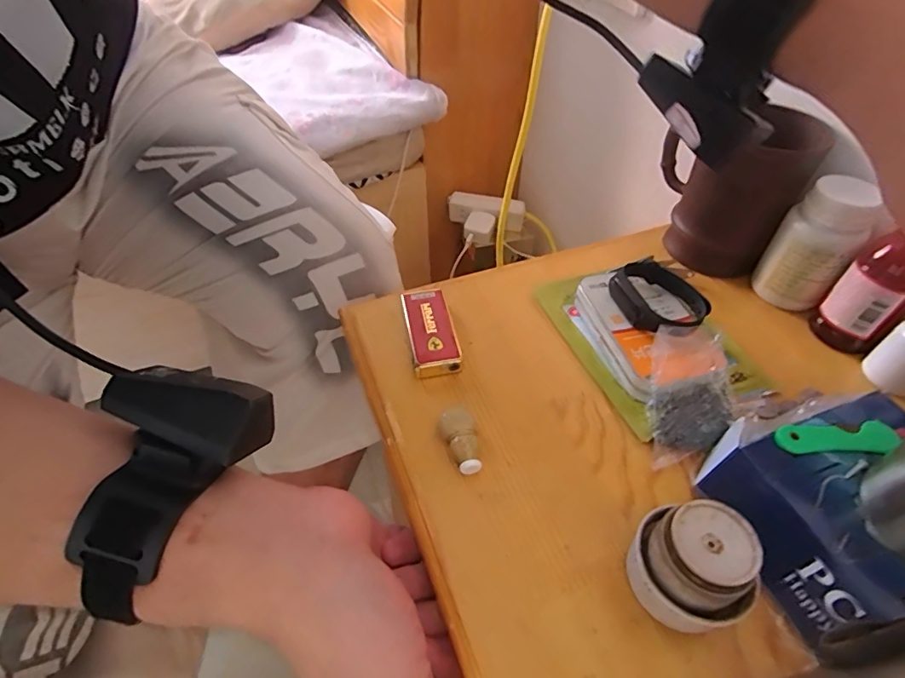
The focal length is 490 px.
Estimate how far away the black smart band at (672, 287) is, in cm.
34.3
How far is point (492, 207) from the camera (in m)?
0.752
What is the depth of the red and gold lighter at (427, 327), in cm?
35.4
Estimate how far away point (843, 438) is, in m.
0.246
